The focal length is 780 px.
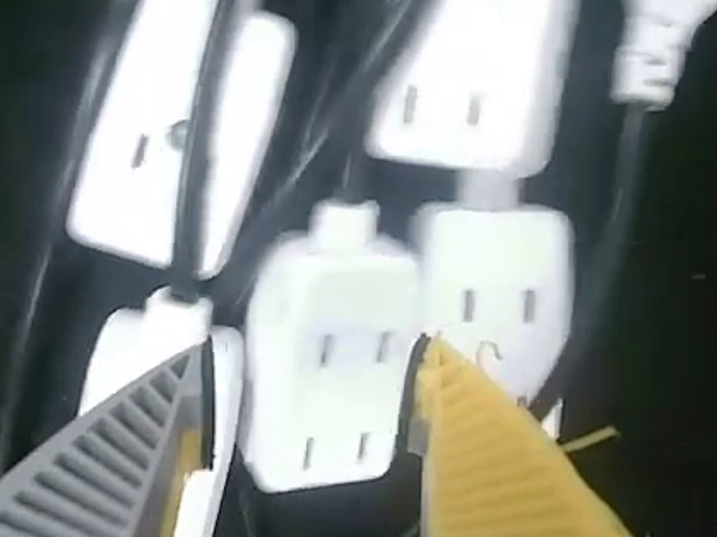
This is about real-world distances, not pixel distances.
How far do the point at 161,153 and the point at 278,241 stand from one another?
27 millimetres

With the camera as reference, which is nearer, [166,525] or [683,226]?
[166,525]

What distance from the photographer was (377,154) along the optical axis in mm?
145

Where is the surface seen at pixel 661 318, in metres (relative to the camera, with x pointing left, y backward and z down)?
(-0.064, -0.173, 0.011)

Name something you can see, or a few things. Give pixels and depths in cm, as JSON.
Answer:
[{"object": "outlet sockets", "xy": [479, 50], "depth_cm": 14.1}, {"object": "white outlet block", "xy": [334, 375], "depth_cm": 14.1}]

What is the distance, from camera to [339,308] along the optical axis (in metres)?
0.139

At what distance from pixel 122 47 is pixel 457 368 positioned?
0.269 ft

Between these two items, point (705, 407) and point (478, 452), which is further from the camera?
point (705, 407)

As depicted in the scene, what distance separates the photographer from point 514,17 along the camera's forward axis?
0.459ft

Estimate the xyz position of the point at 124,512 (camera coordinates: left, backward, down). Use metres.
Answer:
(0.028, -0.091, 0.029)

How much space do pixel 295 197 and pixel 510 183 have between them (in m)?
0.043

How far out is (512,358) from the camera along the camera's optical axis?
0.157 m

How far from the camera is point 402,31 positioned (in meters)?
0.139

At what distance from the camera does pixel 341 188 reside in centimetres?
14.5

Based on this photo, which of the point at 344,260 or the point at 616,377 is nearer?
the point at 344,260

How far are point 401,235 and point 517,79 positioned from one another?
0.129ft

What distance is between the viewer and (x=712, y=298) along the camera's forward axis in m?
0.173

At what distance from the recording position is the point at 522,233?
0.507ft
